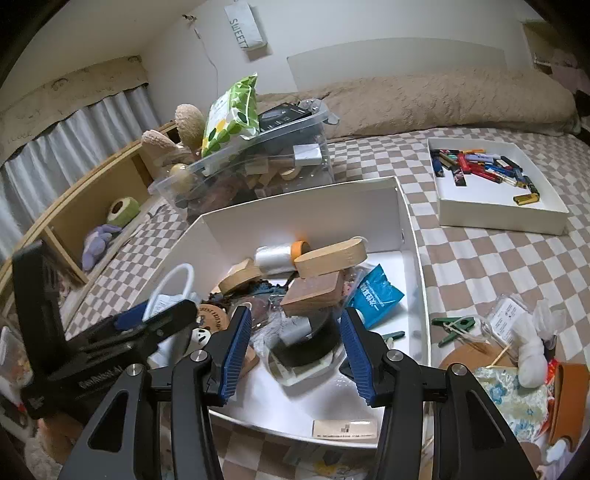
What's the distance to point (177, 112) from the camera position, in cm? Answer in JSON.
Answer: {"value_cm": 33.0}
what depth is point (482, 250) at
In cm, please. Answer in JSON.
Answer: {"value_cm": 24.9}
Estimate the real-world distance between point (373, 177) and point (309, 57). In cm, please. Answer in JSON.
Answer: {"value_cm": 80.3}
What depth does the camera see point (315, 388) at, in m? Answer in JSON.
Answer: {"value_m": 0.203}
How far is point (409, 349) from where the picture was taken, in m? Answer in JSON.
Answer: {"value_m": 0.194}
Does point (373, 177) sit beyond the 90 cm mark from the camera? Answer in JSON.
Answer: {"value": false}
